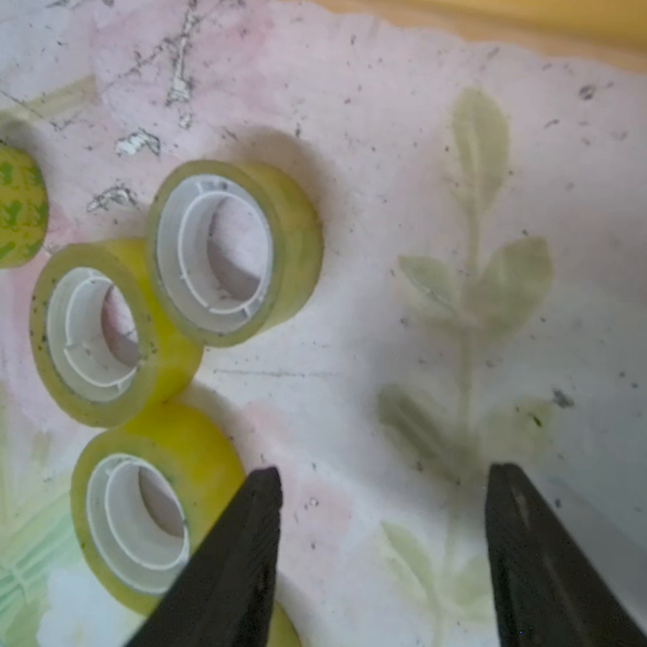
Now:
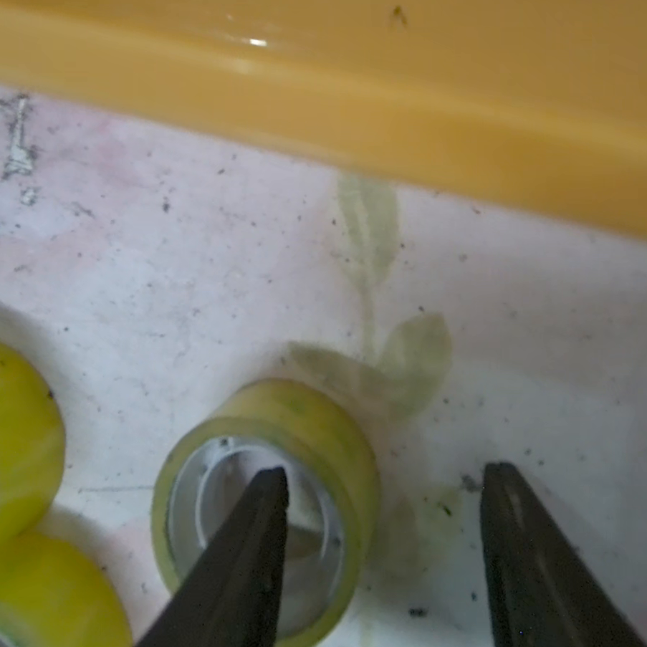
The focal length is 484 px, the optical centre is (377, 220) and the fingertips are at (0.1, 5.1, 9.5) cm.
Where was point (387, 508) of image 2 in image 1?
[480, 413]
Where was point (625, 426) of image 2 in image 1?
out of view
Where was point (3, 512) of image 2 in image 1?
[160, 376]
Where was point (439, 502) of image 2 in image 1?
[530, 413]
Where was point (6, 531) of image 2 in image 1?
[158, 394]
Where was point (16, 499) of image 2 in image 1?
[168, 368]
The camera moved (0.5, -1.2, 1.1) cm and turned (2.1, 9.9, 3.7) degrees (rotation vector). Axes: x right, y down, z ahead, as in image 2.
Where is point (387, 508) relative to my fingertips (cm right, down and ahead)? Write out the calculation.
In image 1: (480, 413)
Lens distortion: small
Corrected for the turn = (480, 413) rotated by (-2.1, -9.9, -3.7) degrees = (408, 425)
Disparity in y = 425 − 508 = -83 px
Pixels from centre = 425 − 220 = 205 px
Depth = (focal length × move down − pixels from centre × move ahead) / disparity = (484 × (-1.2) − 205 × 1.1) / (-83) = (-580.8 − 225.5) / (-83) = -806.3 / (-83) = 9.7 cm
Right of the camera ≈ 0.2 cm
Down from the camera ≈ 5.4 cm
From the fingertips = (right, down, depth) − fingertips = (0.2, 5.4, 9.7) − (0.1, 5.1, 9.5) = (0.1, 0.3, 0.2) cm
Between the fingers? yes
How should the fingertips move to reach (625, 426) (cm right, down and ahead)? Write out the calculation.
In image 1: out of view, so can't triangulate
Depth by eye ≈ 9.2 cm
Right of the camera ≈ 4.7 cm
Down from the camera ≈ 3.7 cm
From the fingertips = (right, down, depth) − fingertips = (4.7, 3.7, 9.2) − (0.1, 5.1, 9.5) = (4.6, -1.4, -0.3) cm
Between the fingers? maybe
